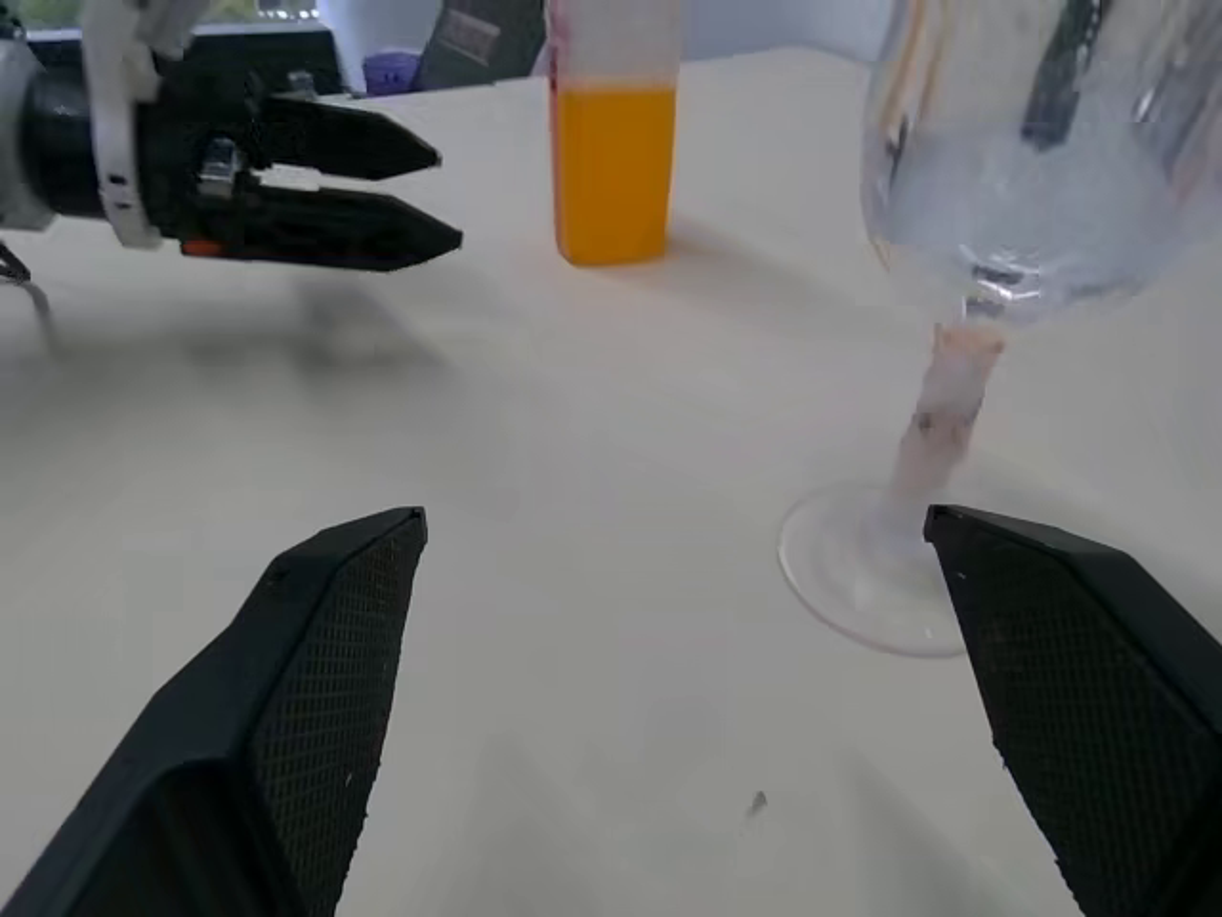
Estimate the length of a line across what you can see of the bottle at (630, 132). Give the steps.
Actual size ~ 5.6 cm
Edge pixels: (552, 132), (674, 132)
Apparent size = 674 - 552 = 122 px
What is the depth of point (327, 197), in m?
0.25
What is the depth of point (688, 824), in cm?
15.6
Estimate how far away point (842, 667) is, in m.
0.19
